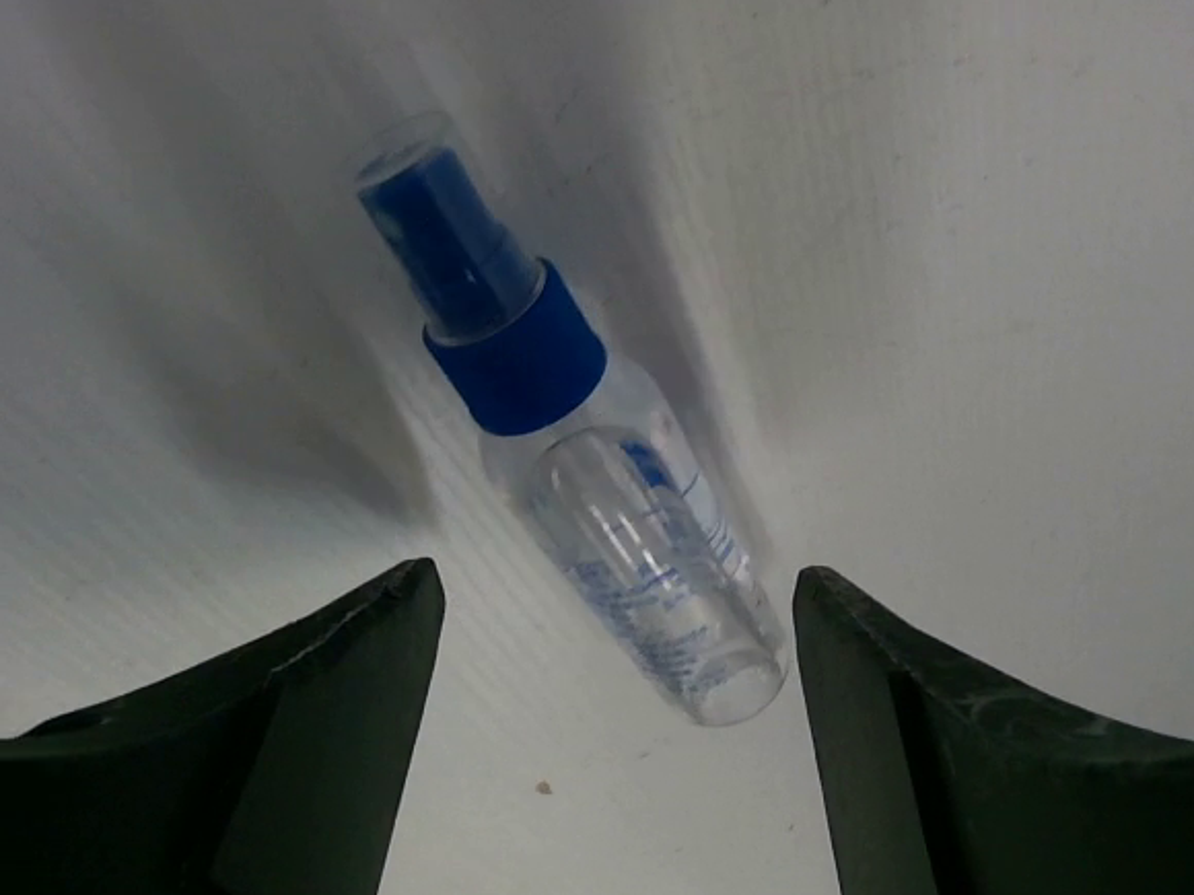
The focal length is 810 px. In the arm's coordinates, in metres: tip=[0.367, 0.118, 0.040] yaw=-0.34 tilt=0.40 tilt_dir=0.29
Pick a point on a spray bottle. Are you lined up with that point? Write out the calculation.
Spray bottle: at (618, 533)
Where the gripper would land: (614, 580)
Error right in the picture: about -0.001 m
Error up in the picture: about 0.018 m
Picture right, in the arm's axes = (cos(yaw), sin(yaw)) = (cos(-0.34), sin(-0.34)) = (0.943, -0.333)
Picture up, in the arm's axes = (-sin(yaw), cos(yaw)) = (0.333, 0.943)
Move = error right * picture right + error up * picture up = -0.001 * (0.943, -0.333) + 0.018 * (0.333, 0.943) = (0.005, 0.017) m
Target = tip + move = (0.367, 0.118) + (0.005, 0.017) = (0.372, 0.135) m
Length of the move = sqrt(0.005^2 + 0.017^2) = 0.018 m
Lined up (within 0.02 m)? 0.018 < 0.02, so yes
